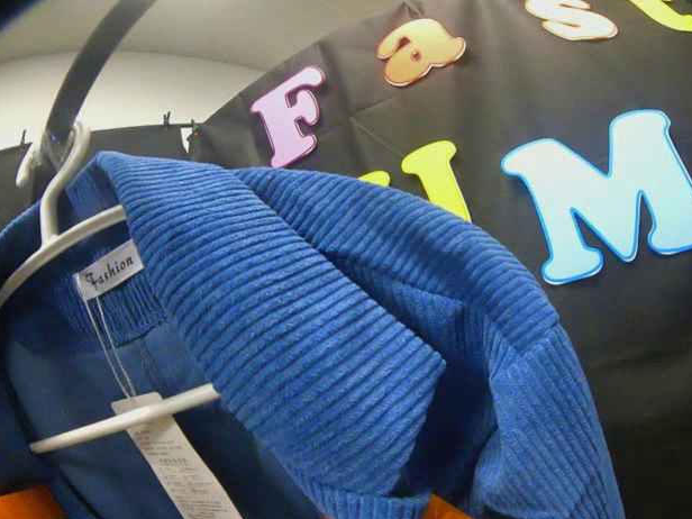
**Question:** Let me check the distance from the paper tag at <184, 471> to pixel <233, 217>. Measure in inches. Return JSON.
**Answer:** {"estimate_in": 5.6}

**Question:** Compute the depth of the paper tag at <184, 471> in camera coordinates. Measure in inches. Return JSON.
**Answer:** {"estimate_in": 5.4}

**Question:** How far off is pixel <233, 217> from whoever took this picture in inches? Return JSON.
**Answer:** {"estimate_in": 4.3}

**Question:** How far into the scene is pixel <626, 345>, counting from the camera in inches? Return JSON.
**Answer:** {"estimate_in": 18.5}

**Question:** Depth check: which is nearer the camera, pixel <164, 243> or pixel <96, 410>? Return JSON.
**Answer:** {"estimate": "pixel <164, 243>"}

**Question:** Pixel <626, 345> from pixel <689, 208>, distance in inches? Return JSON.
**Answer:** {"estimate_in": 12.3}

